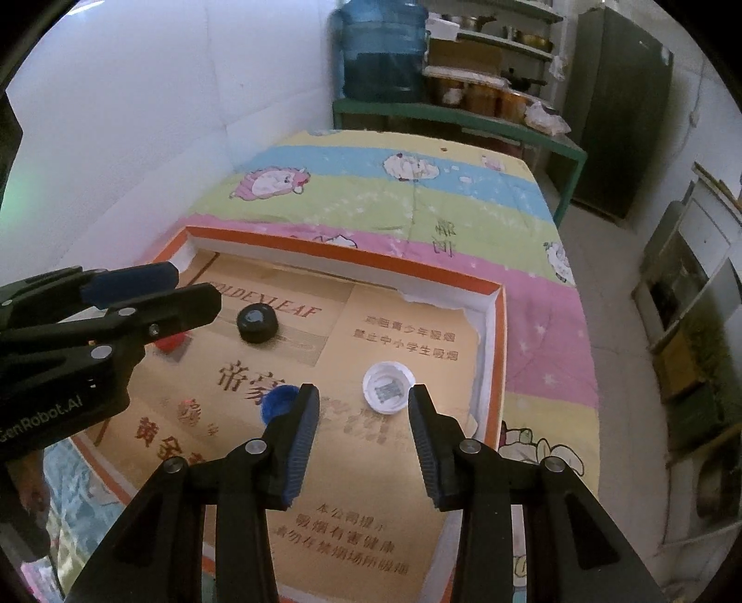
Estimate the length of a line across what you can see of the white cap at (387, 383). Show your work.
Real size ≈ 3.1 cm
Edges: (378, 411), (395, 361)
Size in pixels = √((395 - 378)² + (411 - 361)²) = 53 px
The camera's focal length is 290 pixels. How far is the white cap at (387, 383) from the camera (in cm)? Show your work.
Distance from the camera = focal length × real size / size in pixels = 290 × 3.1 / 53 = 17.0 cm
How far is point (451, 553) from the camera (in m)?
0.11
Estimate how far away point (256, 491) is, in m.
0.06
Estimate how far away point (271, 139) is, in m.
0.49
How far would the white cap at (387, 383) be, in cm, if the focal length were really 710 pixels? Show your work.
Distance from the camera = focal length × real size / size in pixels = 710 × 3.1 / 53 = 41.5 cm
